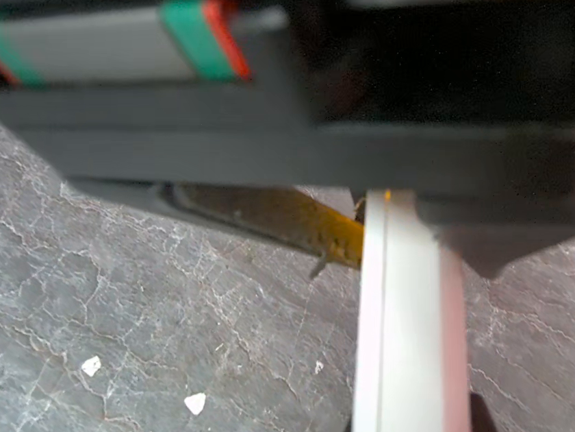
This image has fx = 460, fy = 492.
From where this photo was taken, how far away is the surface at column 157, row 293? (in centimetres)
About 26.3 centimetres
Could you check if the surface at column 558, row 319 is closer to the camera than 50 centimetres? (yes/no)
Yes
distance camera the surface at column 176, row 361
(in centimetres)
About 25.4 centimetres
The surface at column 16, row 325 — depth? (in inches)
About 9.9 inches
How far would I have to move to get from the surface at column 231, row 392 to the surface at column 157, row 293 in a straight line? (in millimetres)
About 59 millimetres
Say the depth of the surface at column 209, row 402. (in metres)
About 0.250 metres
